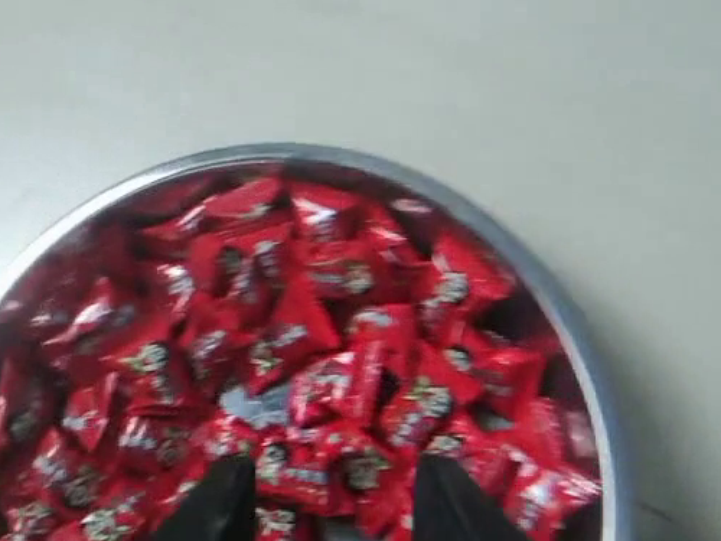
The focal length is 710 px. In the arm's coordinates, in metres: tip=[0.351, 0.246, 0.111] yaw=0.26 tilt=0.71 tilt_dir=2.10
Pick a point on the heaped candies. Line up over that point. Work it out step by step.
Heaped candies: pixel (315, 362)
Spot straight below the gripper: (416, 532)
Offset right in the picture ≈ -0.034 m
Offset up in the picture ≈ 0.058 m
Picture right, in the arm's axes = (cos(yaw), sin(yaw)) = (cos(0.26), sin(0.26)) = (0.966, 0.257)
Picture up, in the arm's axes = (-sin(yaw), cos(yaw)) = (-0.257, 0.966)
Move = offset right * picture right + offset up * picture up = -0.034 * (0.966, 0.257) + 0.058 * (-0.257, 0.966) = (-0.048, 0.047) m
New position = tip + move = (0.351, 0.246) + (-0.048, 0.047) = (0.303, 0.293) m
Length of the move = sqrt((-0.048)^2 + 0.047^2) = 0.067 m
Lined up before the move (within 0.02 m)? 0.067 >= 0.02, so no
